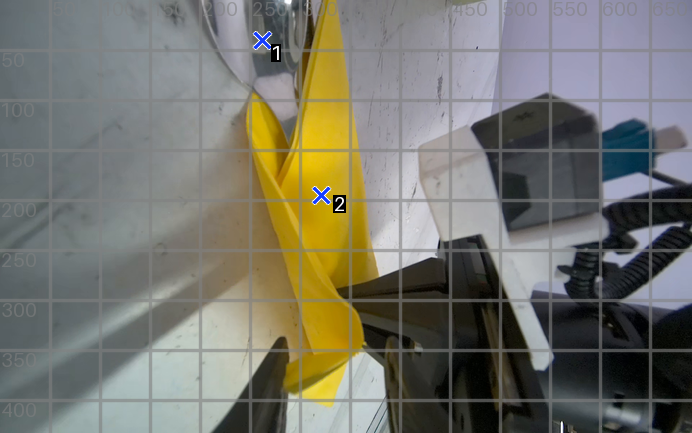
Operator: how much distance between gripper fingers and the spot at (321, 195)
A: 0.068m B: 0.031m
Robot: A: 0.068m
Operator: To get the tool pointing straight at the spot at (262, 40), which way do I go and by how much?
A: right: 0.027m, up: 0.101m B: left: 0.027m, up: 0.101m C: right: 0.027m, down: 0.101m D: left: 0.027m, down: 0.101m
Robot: B: left: 0.027m, up: 0.101m
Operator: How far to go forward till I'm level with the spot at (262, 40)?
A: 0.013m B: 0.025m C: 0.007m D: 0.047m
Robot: D: 0.047m
